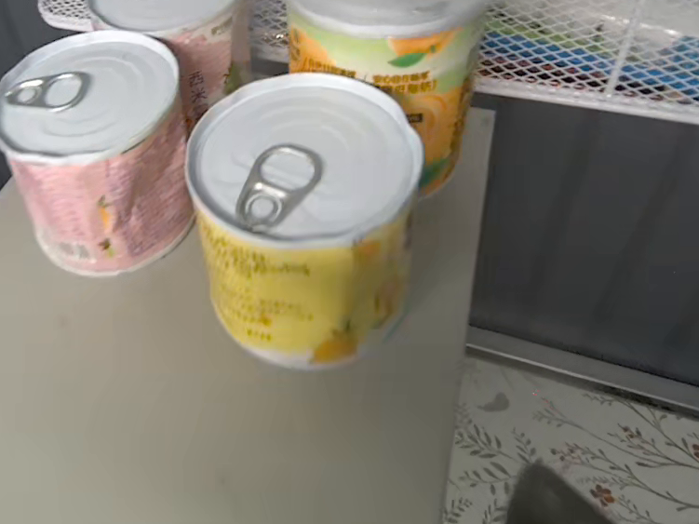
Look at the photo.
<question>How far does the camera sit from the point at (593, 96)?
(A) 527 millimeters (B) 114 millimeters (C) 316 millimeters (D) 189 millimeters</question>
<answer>(C)</answer>
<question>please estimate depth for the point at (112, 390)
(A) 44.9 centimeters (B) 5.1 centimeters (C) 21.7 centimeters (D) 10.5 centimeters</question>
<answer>(C)</answer>
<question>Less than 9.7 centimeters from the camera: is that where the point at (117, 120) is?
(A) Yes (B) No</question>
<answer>(B)</answer>
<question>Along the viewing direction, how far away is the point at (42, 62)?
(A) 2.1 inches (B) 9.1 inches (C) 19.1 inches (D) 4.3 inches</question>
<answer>(B)</answer>
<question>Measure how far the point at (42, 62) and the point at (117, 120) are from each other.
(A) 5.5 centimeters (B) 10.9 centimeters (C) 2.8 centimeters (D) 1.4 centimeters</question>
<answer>(A)</answer>
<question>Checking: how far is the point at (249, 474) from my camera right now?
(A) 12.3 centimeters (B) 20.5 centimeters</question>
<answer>(B)</answer>
